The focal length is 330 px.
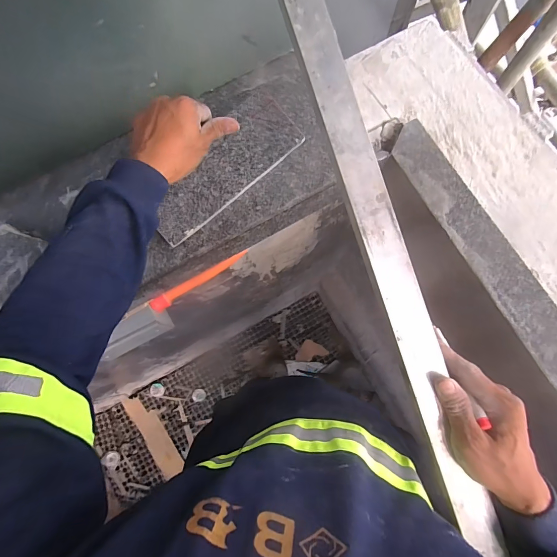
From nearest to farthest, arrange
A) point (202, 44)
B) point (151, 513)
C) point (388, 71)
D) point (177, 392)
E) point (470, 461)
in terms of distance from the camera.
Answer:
point (151, 513)
point (470, 461)
point (388, 71)
point (202, 44)
point (177, 392)

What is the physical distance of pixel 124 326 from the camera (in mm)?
478

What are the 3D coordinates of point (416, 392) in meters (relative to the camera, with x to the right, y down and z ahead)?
(0.135, 0.111, 0.321)

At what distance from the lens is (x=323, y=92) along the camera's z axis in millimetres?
319

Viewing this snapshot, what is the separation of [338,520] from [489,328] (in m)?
0.31

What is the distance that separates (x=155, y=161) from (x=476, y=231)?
38.8 centimetres

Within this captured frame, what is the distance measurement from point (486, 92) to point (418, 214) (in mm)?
216

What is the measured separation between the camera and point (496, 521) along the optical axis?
1.042ft

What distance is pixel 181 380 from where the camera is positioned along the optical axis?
58.14 inches

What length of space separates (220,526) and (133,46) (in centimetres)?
67.6

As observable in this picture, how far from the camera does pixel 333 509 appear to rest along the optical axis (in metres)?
0.22

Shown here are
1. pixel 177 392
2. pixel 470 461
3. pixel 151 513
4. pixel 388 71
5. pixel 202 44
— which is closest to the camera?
pixel 151 513

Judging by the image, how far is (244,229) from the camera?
425mm

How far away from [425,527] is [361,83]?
1.741 ft

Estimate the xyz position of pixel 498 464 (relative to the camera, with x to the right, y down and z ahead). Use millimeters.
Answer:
(190, 160, 284)

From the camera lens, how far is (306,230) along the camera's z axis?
63.0cm

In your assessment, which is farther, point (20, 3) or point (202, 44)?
point (202, 44)

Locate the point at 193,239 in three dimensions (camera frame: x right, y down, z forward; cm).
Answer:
(-11.0, -5.0, 42.5)

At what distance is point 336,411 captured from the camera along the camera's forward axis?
365mm

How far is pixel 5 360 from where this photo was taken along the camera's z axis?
0.825 feet

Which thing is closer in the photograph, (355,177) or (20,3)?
(355,177)

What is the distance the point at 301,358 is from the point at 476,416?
1177 mm
